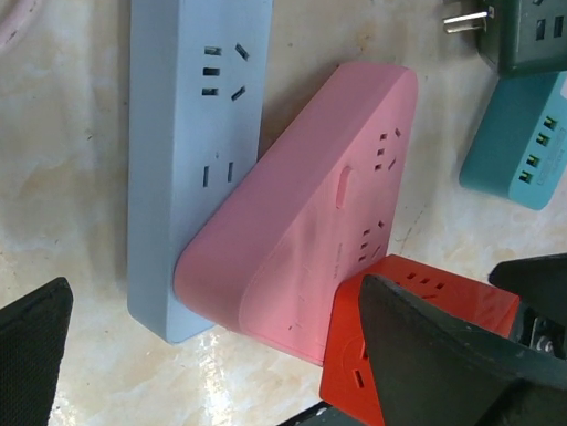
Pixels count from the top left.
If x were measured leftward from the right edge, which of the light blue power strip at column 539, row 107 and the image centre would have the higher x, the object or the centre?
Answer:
the centre
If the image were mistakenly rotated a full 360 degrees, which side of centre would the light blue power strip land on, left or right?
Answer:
right
